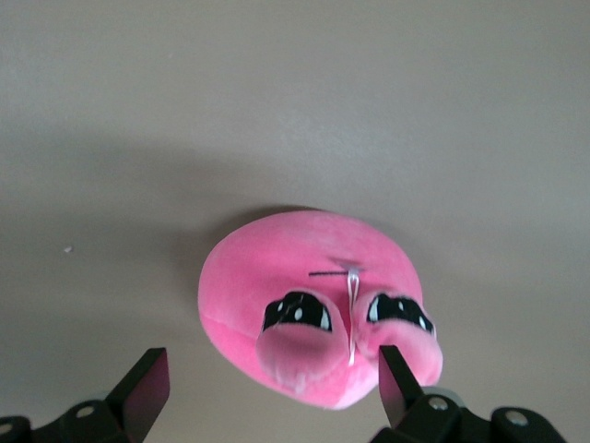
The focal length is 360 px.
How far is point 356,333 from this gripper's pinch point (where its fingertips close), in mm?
61

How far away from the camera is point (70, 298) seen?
1.165ft

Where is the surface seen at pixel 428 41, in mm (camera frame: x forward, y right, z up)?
(339, 126, 174)

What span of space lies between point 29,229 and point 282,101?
272 mm

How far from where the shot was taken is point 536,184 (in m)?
0.377

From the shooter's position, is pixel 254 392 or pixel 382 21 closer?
pixel 382 21

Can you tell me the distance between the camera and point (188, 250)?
0.357 metres

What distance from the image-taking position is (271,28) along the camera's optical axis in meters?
0.325

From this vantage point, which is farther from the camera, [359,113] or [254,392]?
[254,392]

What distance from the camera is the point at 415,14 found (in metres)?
0.334

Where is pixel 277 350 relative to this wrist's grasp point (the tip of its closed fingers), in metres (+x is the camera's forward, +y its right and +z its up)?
(0.019, 0.001, -0.005)

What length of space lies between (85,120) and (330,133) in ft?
0.750

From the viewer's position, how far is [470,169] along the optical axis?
367mm

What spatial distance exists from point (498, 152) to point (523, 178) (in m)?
0.041

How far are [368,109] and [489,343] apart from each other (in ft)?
0.982

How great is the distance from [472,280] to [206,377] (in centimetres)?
31.0

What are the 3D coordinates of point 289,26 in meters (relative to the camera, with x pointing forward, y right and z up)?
(0.326, -0.007, 0.181)

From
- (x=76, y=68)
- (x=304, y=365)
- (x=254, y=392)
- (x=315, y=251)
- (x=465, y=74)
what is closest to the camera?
(x=304, y=365)

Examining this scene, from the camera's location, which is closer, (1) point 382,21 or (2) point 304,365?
(2) point 304,365

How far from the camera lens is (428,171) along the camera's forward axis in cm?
36.3

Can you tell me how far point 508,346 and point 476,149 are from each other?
23.3 centimetres

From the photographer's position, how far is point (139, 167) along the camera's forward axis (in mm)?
338

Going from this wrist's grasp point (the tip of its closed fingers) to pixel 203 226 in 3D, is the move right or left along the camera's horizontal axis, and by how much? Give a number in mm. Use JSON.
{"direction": "left", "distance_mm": 82}

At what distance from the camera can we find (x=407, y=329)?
197 millimetres

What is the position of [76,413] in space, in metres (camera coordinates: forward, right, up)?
(0.102, -0.063, -0.055)

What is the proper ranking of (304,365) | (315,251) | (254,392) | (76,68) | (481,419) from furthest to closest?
(254,392) → (76,68) → (315,251) → (304,365) → (481,419)

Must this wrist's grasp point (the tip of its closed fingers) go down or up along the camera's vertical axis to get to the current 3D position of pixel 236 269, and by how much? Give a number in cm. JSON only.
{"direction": "up", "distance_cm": 2.6}
